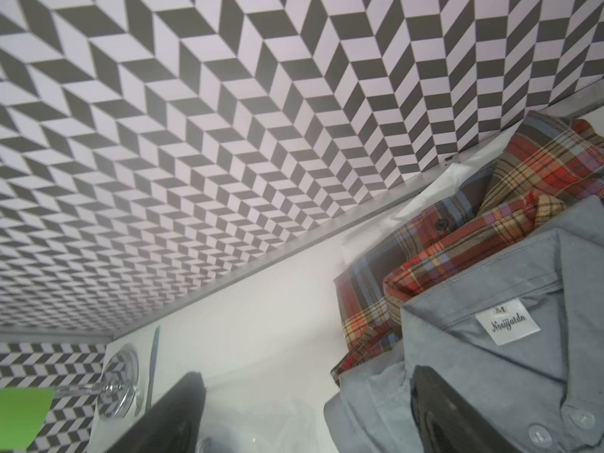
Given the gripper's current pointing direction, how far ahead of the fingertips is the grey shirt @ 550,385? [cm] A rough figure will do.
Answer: 5 centimetres
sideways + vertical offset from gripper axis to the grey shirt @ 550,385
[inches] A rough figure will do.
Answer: right 7 inches; down 3 inches
